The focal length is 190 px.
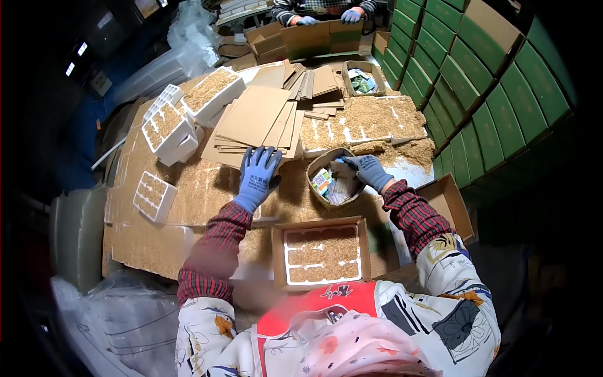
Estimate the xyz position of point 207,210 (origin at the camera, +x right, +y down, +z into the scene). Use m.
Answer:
(-0.357, 0.086, 0.707)

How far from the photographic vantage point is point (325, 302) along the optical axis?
0.28 m

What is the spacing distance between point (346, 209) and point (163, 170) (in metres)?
0.88

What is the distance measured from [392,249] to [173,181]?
99.6 centimetres

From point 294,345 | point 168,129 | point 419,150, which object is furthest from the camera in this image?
point 419,150

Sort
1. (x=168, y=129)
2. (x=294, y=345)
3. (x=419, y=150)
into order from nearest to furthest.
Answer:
(x=294, y=345)
(x=168, y=129)
(x=419, y=150)

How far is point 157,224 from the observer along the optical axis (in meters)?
0.73

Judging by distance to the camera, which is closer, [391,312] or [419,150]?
[391,312]

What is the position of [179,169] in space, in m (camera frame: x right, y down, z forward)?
(-0.551, -0.088, 0.774)

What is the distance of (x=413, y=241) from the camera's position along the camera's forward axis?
37.8 centimetres

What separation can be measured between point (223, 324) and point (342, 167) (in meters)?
0.55

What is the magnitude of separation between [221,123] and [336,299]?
63.0 cm

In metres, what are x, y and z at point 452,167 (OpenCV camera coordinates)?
(0.558, -0.075, 0.526)

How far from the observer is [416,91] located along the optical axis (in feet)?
2.12

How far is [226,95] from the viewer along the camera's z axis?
638mm

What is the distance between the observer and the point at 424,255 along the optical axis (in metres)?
0.31

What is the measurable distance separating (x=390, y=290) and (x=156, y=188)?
36.07 inches

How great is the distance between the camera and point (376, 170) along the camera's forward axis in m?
0.50

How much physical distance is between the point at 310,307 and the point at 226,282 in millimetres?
168

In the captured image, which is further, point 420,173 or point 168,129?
point 420,173

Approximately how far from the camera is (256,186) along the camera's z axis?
47.3 cm

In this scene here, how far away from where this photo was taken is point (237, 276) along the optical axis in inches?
27.52

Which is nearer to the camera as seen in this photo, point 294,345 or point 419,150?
point 294,345
